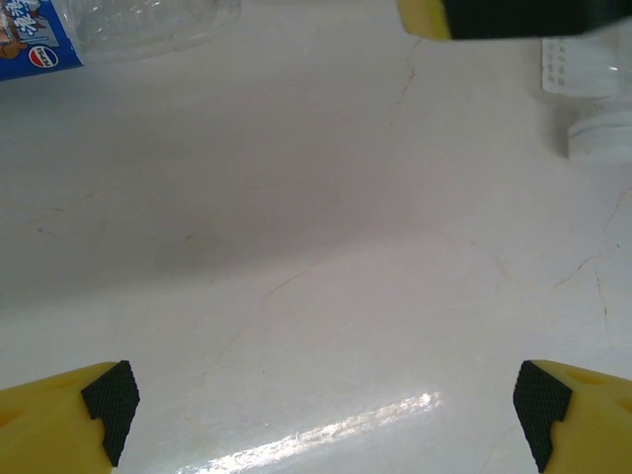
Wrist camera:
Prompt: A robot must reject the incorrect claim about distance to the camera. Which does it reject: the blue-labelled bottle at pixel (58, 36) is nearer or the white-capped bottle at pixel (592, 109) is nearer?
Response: the white-capped bottle is nearer

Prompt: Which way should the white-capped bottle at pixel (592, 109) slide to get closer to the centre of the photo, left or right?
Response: left

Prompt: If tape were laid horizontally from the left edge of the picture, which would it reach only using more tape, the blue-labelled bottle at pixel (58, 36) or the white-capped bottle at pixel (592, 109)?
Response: the white-capped bottle

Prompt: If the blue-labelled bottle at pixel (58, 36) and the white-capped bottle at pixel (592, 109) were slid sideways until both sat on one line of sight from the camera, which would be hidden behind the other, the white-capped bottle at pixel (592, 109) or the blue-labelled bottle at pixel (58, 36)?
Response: the white-capped bottle

